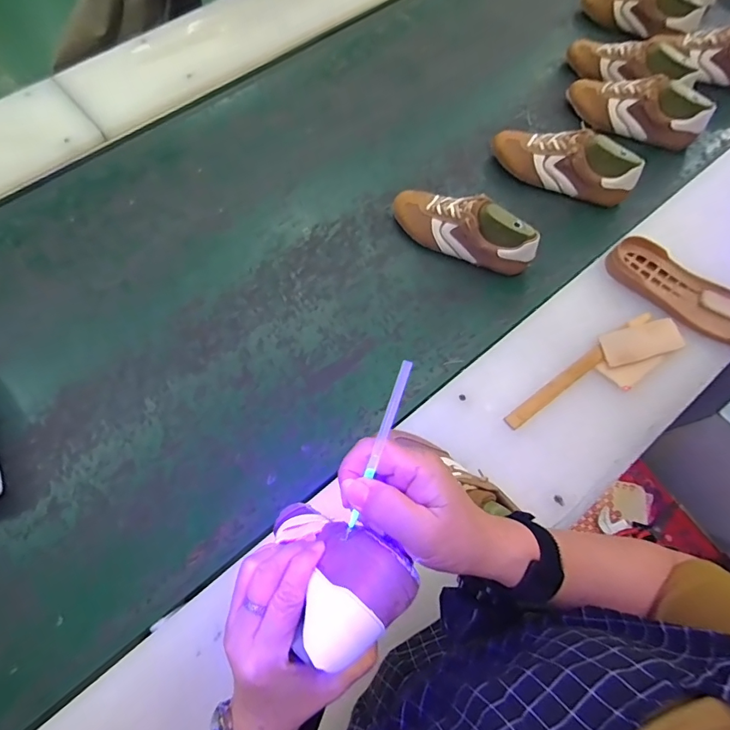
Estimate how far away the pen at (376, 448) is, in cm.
28.0
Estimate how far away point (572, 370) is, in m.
0.645
